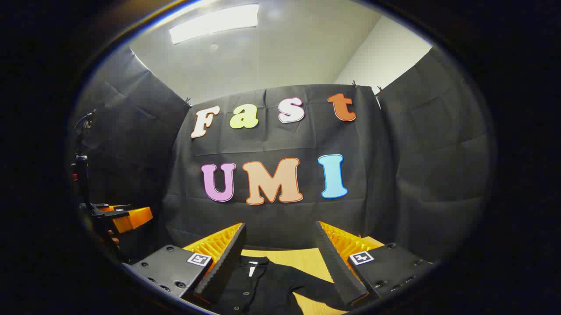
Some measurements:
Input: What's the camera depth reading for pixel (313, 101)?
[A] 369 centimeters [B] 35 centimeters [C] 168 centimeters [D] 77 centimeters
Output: D
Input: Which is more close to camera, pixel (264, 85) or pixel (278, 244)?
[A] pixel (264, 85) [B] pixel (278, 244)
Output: B
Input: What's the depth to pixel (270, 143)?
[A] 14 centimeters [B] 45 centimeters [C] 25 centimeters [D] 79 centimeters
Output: D
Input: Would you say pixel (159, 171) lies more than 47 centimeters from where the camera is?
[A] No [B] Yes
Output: B
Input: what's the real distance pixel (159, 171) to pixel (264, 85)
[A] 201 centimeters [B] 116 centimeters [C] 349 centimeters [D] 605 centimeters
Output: B
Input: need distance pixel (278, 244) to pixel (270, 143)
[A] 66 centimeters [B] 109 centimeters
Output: A
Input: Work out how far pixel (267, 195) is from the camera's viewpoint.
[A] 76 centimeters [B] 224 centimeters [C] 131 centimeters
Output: A
